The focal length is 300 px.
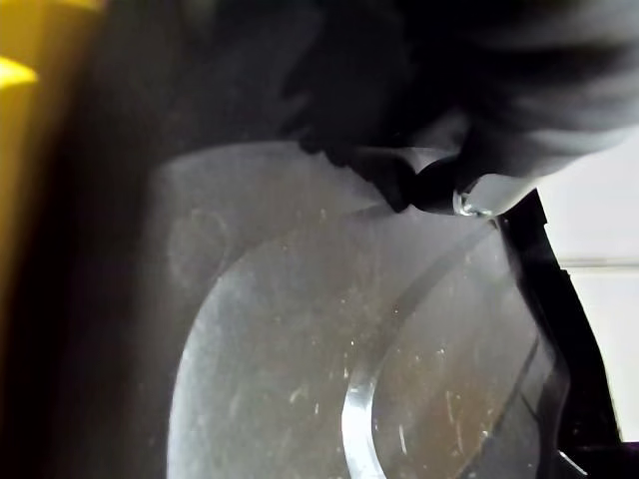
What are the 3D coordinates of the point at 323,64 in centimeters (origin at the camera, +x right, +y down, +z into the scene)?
(-0.1, -4.9, 8.1)

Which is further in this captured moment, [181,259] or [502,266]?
[502,266]

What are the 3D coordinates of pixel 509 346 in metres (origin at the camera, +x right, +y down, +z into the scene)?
(0.090, 0.049, 0.150)

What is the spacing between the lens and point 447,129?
0.303 feet

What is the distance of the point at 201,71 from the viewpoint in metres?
0.07

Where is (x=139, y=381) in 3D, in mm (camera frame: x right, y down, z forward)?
(-38, 27, 61)

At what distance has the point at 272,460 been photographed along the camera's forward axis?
3.06 inches

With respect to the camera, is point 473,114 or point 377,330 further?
point 377,330

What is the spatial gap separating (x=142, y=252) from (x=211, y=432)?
4.3 centimetres

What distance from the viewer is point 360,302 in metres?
0.10

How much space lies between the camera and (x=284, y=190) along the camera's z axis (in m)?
0.09

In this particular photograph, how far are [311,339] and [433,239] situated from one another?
6.7cm

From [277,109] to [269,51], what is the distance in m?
0.01

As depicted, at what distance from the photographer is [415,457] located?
0.11 m

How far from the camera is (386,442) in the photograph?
100 millimetres

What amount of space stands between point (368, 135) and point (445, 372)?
98mm

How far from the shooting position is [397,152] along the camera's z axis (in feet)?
0.37

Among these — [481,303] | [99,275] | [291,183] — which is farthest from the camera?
[481,303]

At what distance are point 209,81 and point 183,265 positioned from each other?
4.3cm

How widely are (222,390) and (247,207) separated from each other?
45mm

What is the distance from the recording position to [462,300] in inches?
5.22

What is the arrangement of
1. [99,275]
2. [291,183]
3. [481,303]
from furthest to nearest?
[481,303], [291,183], [99,275]

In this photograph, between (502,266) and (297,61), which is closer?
(297,61)
